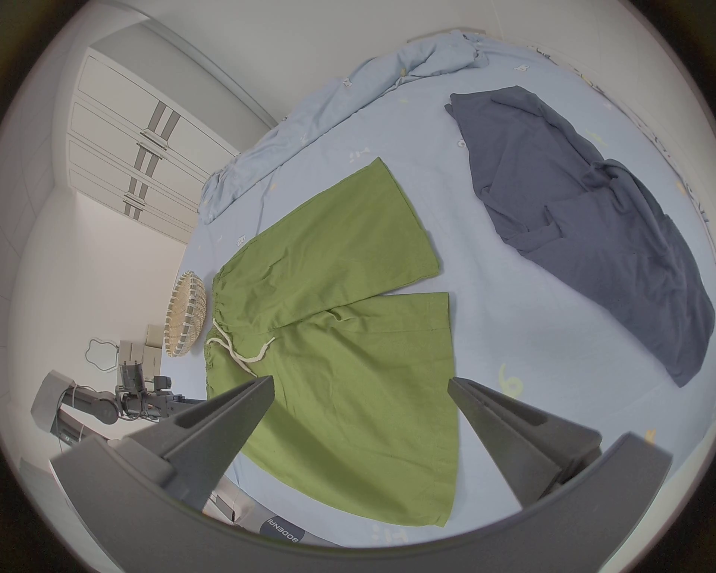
Query: Which is the closer of the two, pixel (348, 204) or pixel (331, 122)?
Result: Looking at pixel (348, 204) and pixel (331, 122), the camera sits closer to pixel (348, 204).
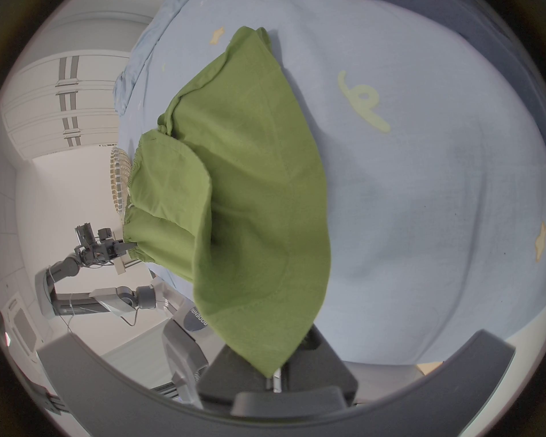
Query: Which is the closer of the two, pixel (405, 270) or pixel (219, 157)?
Result: Looking at pixel (405, 270) and pixel (219, 157), the camera sits closer to pixel (405, 270).
